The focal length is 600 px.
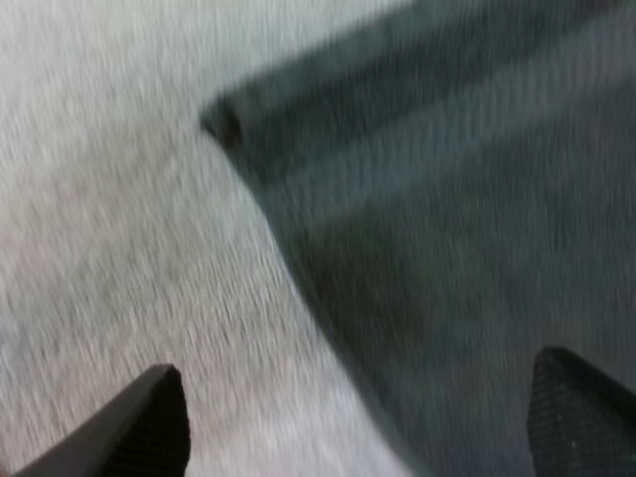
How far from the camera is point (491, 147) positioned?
0.833ft

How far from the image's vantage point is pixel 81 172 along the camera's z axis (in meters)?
0.26

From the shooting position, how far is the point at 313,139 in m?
0.26

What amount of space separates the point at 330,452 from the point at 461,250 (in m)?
0.10

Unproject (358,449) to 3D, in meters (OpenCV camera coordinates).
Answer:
(0.011, 0.083, 0.252)

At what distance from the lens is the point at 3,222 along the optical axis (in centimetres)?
26.0

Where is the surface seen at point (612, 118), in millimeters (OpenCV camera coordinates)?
(116, -54, 252)

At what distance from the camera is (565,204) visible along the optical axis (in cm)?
25.1

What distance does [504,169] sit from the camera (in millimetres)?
253

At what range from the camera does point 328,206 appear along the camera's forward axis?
256mm

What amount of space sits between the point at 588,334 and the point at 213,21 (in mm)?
205

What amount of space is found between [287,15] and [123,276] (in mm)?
132

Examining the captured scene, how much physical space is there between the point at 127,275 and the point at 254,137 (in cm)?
8.0

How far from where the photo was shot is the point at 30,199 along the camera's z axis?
26.1 centimetres

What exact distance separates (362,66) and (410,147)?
0.04 metres

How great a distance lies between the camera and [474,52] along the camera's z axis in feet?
0.84

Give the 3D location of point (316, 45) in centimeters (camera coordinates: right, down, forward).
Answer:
(-0.6, -8.7, 25.9)

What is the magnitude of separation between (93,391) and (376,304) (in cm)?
12.4
